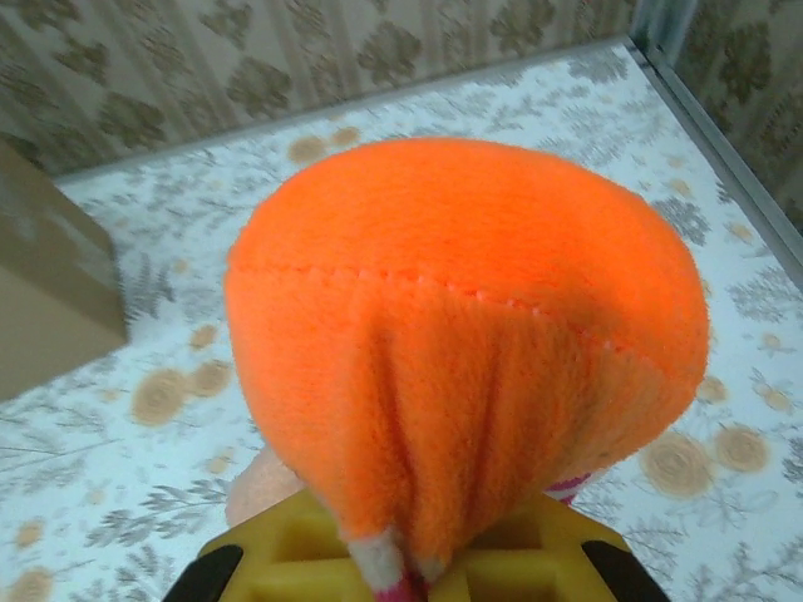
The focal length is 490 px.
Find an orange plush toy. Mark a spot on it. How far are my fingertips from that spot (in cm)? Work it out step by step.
Where the fingertips would meet: at (411, 487), depth ≈ 9.3 cm
Orange plush toy: at (464, 339), depth ≈ 5.4 cm
Ahead = object depth - fingertip depth = 5.4 - 9.3 = -3.9 cm
Right of the fingertips ≈ 0.5 cm
Down from the fingertips ≈ -3.1 cm
Total distance = √(ahead² + right² + down²) = √((-3.9)² + 0.5² + (-3.1)²) = 5.0 cm
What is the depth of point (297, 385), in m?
0.058
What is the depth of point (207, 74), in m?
0.492
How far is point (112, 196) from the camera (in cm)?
49.8
